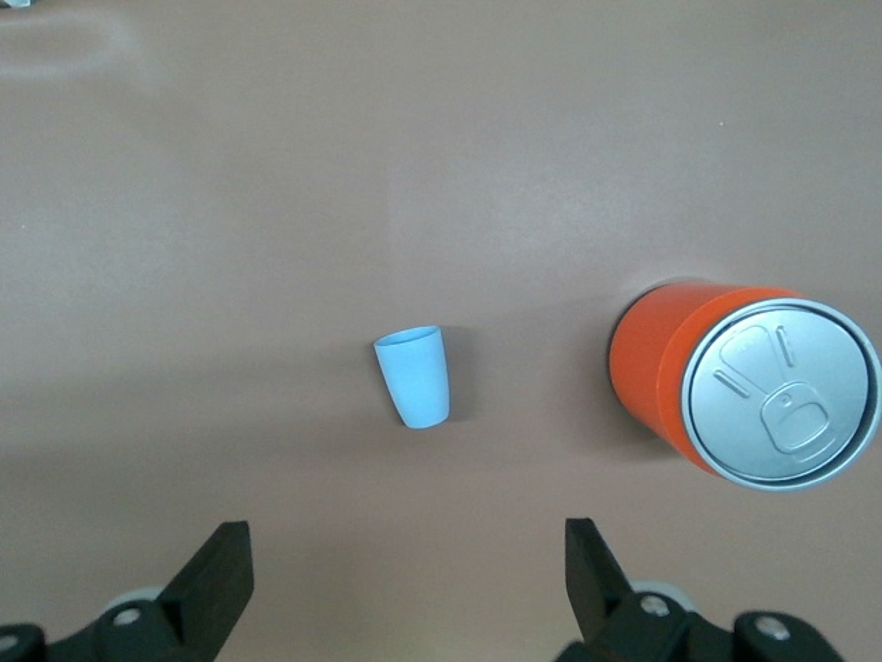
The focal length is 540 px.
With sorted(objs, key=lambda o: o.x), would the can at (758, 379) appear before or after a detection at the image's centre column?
After.
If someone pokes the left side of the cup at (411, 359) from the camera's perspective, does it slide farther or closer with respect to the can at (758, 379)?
Closer.
